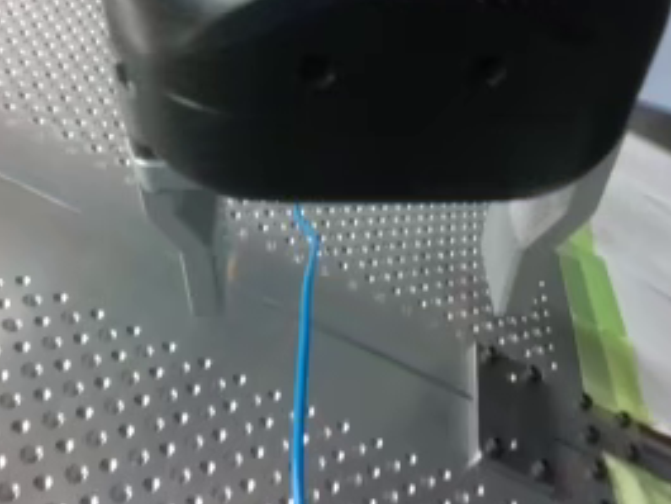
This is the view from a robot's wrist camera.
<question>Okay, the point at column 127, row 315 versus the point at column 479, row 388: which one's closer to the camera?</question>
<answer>It's the point at column 127, row 315.</answer>
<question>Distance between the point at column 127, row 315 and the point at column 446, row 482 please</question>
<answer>Around 18.8 centimeters, point to point.</answer>
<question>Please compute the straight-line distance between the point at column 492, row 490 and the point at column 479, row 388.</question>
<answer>I'd say 7.2 centimeters.</answer>
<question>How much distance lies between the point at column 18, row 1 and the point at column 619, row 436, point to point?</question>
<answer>About 54.6 centimeters, straight-line.</answer>
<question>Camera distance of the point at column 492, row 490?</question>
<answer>The depth is 41.5 centimeters.</answer>
